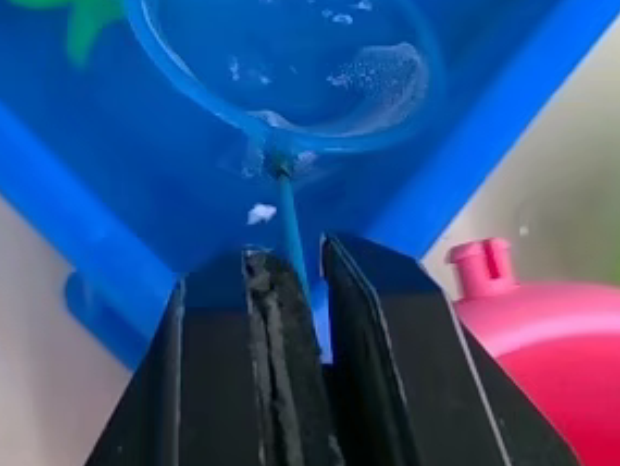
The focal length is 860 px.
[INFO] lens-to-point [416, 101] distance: 177 mm
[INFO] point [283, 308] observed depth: 77 mm
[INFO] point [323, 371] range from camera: 77 mm
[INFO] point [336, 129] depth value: 175 mm
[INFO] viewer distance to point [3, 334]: 194 mm
